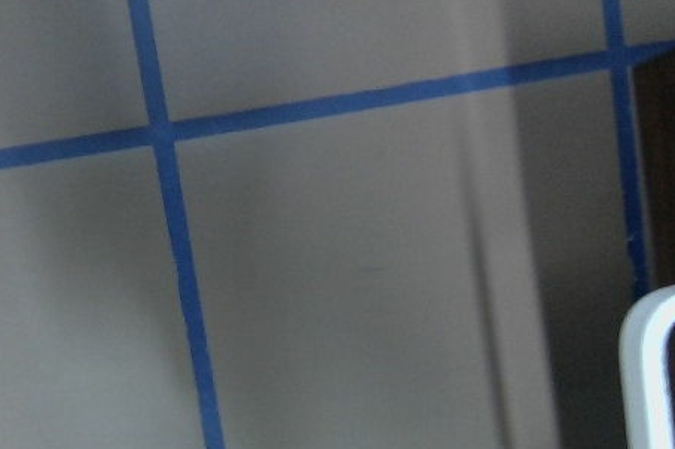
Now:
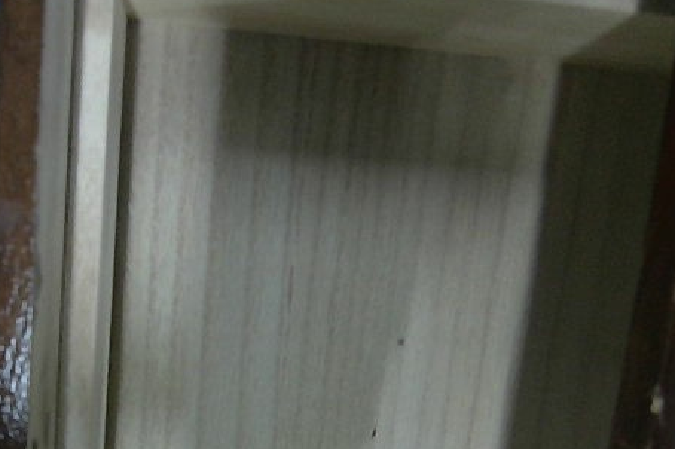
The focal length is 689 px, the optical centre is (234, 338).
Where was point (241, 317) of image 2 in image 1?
out of view
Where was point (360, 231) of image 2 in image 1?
out of view
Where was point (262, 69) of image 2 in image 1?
out of view
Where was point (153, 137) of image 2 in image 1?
out of view
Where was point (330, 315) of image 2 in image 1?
out of view
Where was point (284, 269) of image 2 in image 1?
out of view
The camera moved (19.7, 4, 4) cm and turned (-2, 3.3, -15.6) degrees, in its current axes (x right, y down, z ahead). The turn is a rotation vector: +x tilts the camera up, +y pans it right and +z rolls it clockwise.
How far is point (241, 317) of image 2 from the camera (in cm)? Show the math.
In image 1: out of view, so can't triangulate
Estimated depth ≈ 21.7 cm
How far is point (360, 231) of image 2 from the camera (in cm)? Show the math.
In image 1: out of view, so can't triangulate
Estimated depth ≈ 21.7 cm
